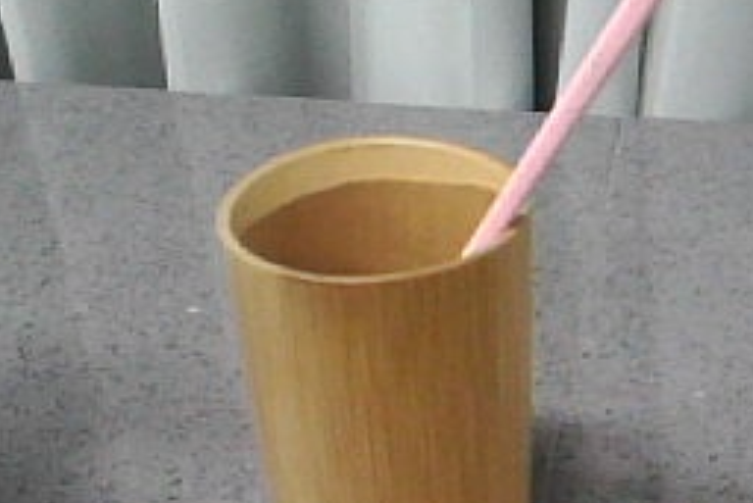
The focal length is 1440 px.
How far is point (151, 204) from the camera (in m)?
0.648
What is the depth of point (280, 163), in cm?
39.9
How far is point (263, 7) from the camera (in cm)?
73.0
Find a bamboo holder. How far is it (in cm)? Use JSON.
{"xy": [380, 339], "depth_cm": 35.8}
